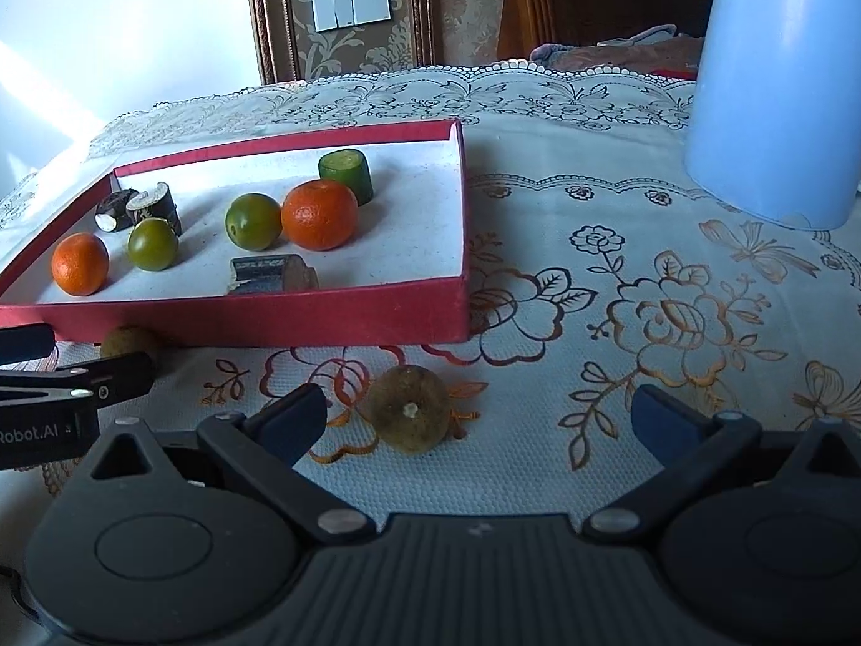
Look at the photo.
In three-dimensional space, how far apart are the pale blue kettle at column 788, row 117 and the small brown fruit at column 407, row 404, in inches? 11.0
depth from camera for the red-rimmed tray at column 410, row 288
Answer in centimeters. 17.0
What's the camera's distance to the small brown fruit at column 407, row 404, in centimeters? 14.1
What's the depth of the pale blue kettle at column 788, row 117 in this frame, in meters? 0.236
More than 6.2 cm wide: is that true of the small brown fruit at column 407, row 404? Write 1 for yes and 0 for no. 0
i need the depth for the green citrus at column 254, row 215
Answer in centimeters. 23.4
